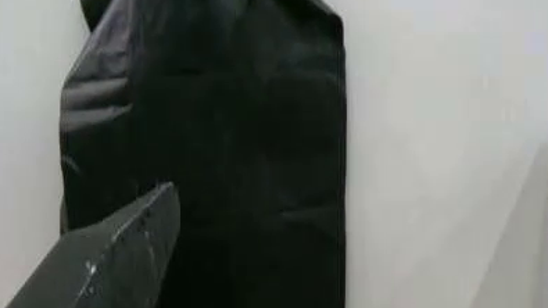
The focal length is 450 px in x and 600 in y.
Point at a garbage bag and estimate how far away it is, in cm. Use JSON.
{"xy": [206, 86], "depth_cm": 47.1}
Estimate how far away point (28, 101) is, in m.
0.535
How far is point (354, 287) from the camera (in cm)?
60.7
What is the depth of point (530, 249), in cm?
60.1
